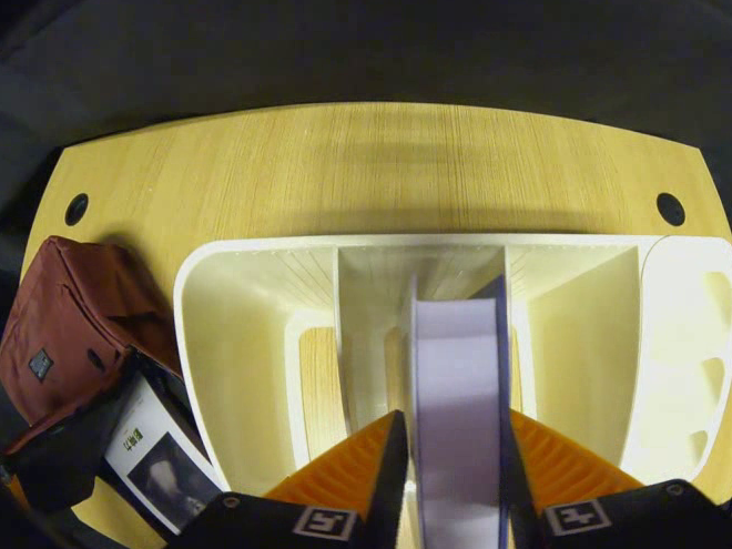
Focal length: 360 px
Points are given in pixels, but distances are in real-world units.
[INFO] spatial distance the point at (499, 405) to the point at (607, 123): 48 centimetres
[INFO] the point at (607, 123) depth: 37 centimetres
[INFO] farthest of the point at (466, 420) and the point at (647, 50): the point at (647, 50)
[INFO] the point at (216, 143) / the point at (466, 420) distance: 44 centimetres
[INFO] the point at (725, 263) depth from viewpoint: 14 centimetres
